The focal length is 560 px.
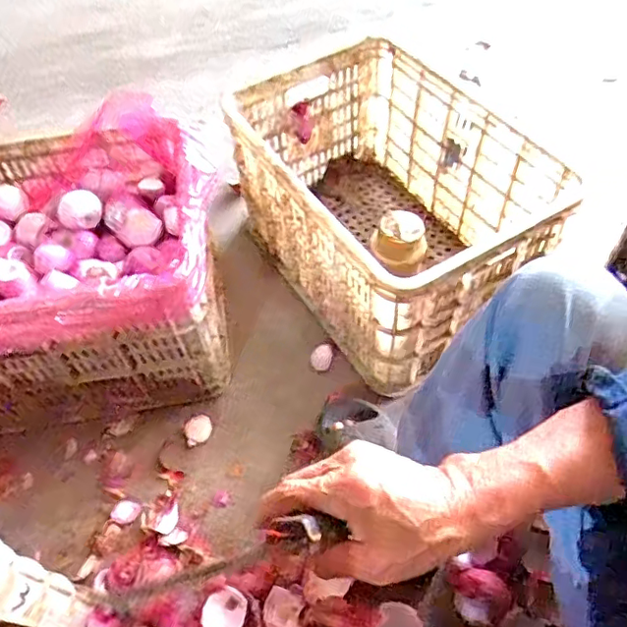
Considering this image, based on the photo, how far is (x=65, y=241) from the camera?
871 mm

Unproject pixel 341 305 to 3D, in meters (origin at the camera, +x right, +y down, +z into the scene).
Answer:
(0.045, -0.013, 0.893)

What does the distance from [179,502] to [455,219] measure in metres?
0.705

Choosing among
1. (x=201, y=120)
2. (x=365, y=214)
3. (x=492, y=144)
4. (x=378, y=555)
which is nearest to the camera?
(x=378, y=555)

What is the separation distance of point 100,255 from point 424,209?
0.653 meters

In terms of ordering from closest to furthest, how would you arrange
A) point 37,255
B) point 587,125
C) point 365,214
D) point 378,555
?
point 378,555 → point 587,125 → point 37,255 → point 365,214

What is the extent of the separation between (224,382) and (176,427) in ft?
0.344

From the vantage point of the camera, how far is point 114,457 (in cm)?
87.6

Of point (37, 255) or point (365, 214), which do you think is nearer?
point (37, 255)

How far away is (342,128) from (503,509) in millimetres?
945

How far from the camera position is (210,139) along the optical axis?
143.9 cm

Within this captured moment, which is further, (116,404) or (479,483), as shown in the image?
(116,404)

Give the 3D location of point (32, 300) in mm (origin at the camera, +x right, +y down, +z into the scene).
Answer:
(-339, -16, 677)

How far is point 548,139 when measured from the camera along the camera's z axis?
30.04 inches

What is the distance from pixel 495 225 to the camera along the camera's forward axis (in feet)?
3.261

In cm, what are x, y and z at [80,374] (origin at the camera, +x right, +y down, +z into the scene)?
(-34.8, 9.2, 83.6)

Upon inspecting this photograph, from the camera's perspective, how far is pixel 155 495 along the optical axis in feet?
2.777

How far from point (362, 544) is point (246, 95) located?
2.732 feet

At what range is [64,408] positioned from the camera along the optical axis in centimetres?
89.2

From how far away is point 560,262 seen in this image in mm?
876

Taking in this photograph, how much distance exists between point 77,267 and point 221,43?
1.278 metres

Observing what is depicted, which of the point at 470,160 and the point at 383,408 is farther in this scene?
the point at 470,160

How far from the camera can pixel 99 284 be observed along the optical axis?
27.10 inches
